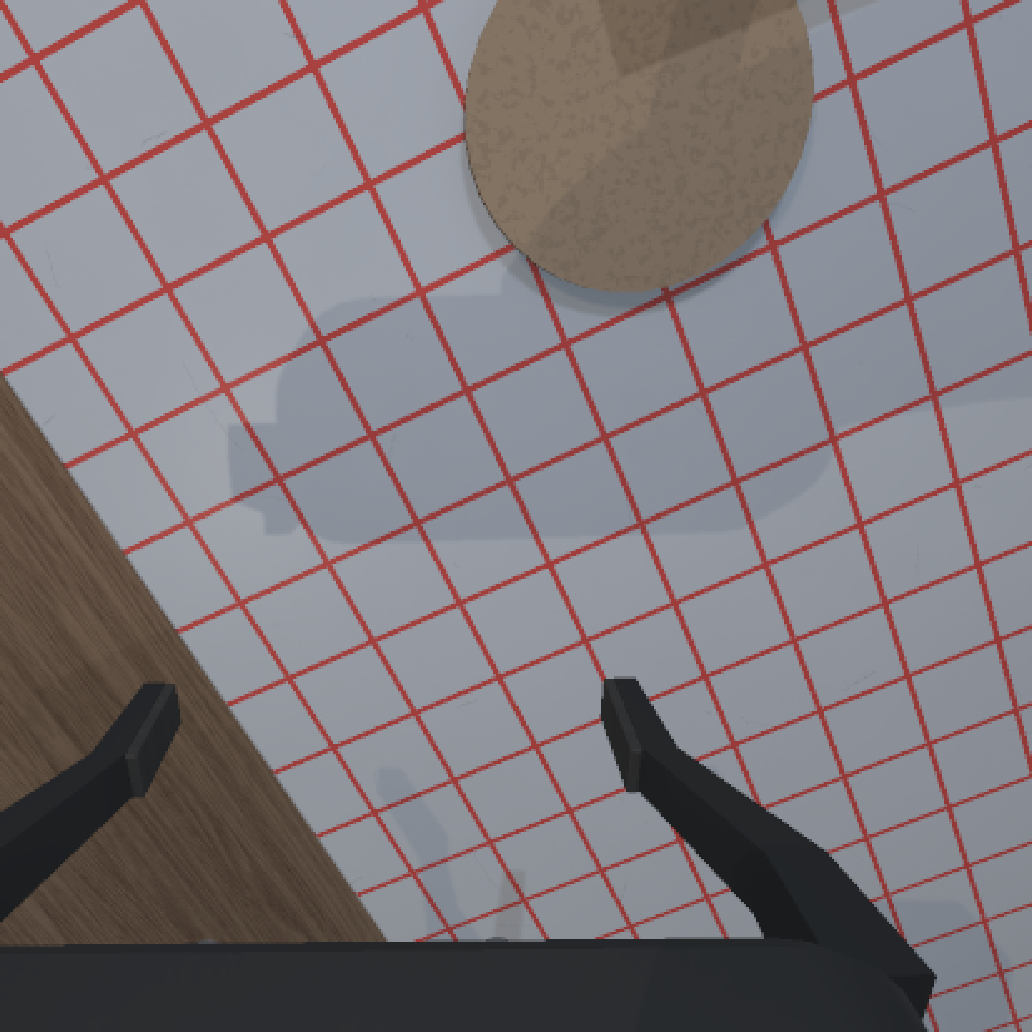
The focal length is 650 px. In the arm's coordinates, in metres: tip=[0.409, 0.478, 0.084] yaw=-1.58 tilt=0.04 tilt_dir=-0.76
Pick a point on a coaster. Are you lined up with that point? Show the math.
Coaster: pixel (639, 98)
Where the gripper would land: (395, 568)
Error right in the picture: about 0.066 m
Error up in the picture: about 0.136 m
Picture right, in the arm's axes = (cos(yaw), sin(yaw)) = (cos(-1.58), sin(-1.58)) = (-0.009, -1.000)
Picture up, in the arm's axes = (-sin(yaw), cos(yaw)) = (1.000, -0.009)
Move = error right * picture right + error up * picture up = 0.066 * (-0.009, -1.000) + 0.136 * (1.000, -0.009) = (0.135, -0.067) m
Goal = tip + move = (0.409, 0.478) + (0.135, -0.067) = (0.544, 0.411) m
Distance to move = sqrt(0.135^2 + (-0.067)^2) = 0.151 m
Lined up (within 0.02 m)? 0.151 >= 0.02, so no
